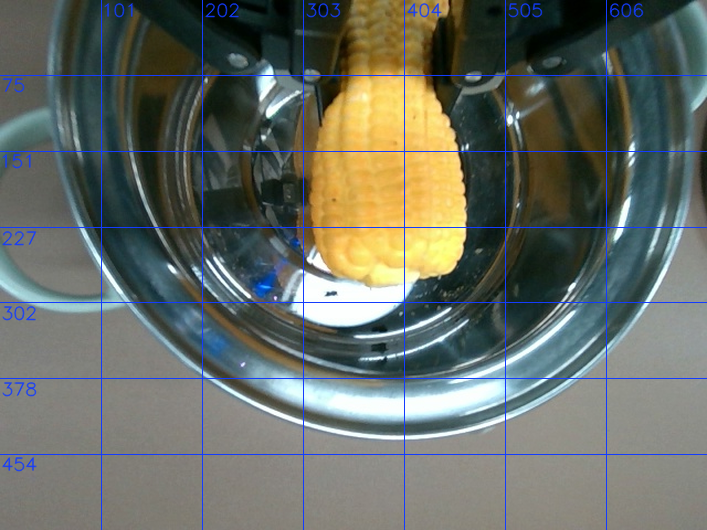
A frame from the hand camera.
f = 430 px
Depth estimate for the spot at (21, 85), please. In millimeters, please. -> about 252 mm
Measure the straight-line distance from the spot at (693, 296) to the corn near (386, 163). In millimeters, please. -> about 349 mm
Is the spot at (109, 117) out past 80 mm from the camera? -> yes
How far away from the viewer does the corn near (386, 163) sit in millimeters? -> about 119 mm
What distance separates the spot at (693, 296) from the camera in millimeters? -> about 340 mm
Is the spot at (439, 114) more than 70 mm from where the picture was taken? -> yes
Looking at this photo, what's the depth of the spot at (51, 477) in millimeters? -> about 246 mm
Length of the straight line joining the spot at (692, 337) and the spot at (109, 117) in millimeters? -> about 418 mm
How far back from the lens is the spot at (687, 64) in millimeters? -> about 172 mm
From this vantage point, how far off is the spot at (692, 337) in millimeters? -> about 338 mm
